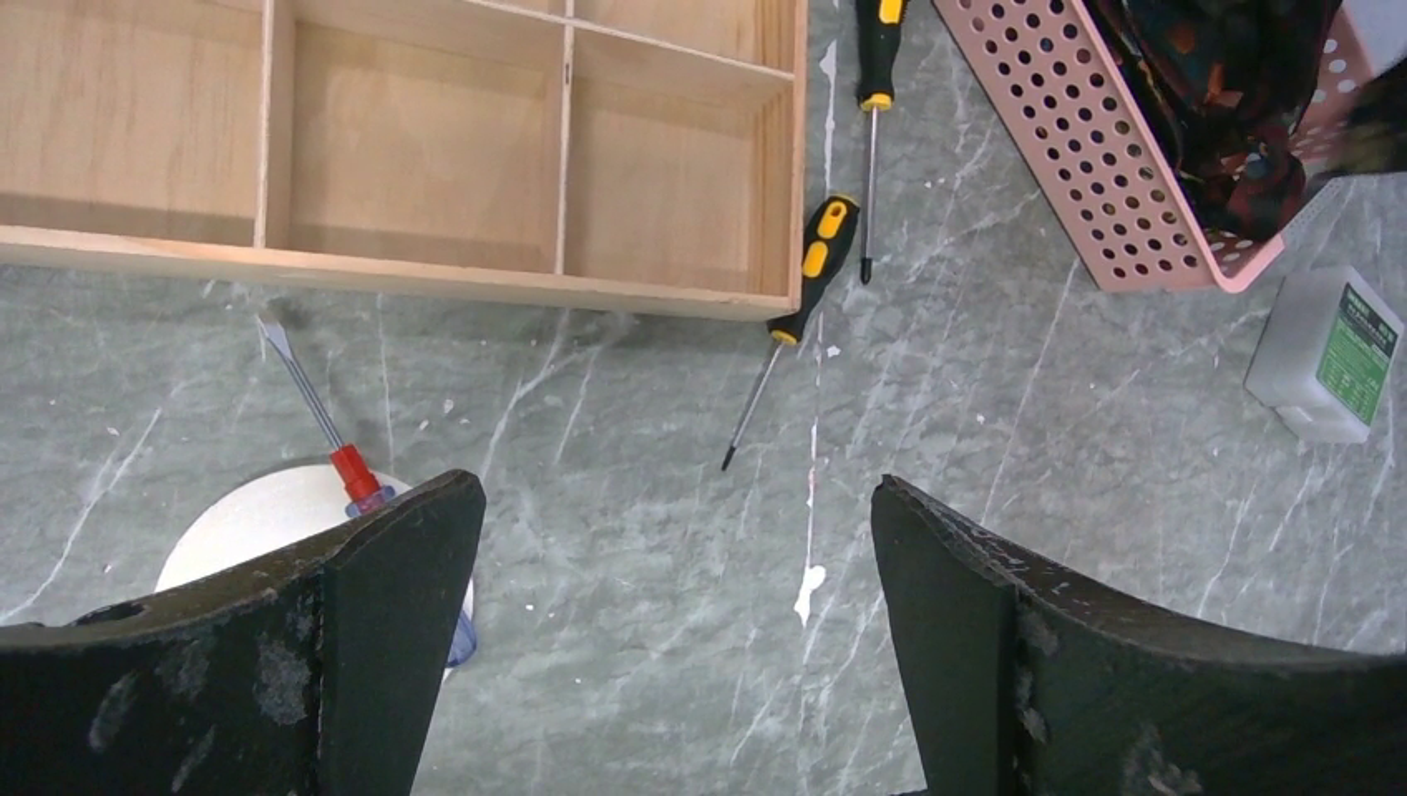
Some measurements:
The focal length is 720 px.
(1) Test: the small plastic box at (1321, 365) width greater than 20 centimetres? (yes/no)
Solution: No.
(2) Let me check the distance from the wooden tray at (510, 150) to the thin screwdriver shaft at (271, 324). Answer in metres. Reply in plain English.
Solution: Measured point to point, the wooden tray at (510, 150) and the thin screwdriver shaft at (271, 324) are 0.130 metres apart.
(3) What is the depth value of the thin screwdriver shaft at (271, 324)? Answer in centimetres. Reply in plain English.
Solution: From where the picture was taken, the thin screwdriver shaft at (271, 324) is about 30.0 centimetres away.
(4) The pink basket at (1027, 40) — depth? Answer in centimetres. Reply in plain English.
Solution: The pink basket at (1027, 40) lies at roughly 39.7 centimetres from the camera.
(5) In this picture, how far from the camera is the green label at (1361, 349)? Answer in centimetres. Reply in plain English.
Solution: In this image, the depth of the green label at (1361, 349) is roughly 51.7 centimetres.
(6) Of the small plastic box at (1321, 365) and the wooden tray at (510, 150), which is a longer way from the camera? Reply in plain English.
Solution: Of the two, the small plastic box at (1321, 365) and the wooden tray at (510, 150), the farther is the small plastic box.
